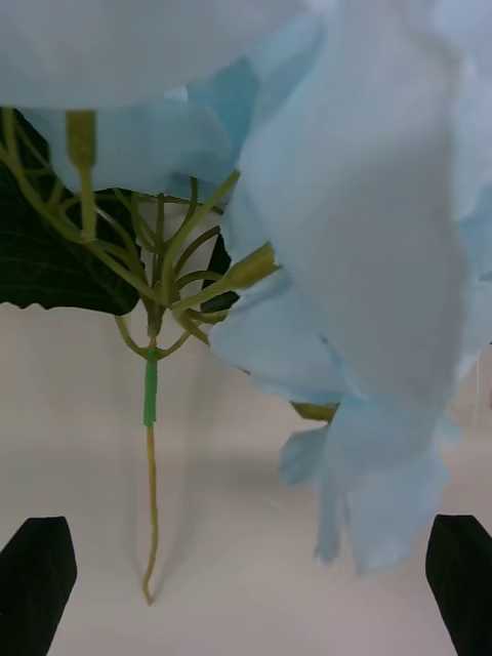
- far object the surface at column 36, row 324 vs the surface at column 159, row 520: The surface at column 159, row 520.
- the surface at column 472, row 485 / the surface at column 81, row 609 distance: 8.9 inches.
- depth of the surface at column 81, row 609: 9.3 inches.
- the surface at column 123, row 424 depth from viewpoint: 7.0 inches.
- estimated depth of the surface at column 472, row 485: 6.4 inches.
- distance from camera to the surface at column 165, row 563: 8.2 inches.
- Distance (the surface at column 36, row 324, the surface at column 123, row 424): 2.2 inches.
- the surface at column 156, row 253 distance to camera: 5.6 inches.
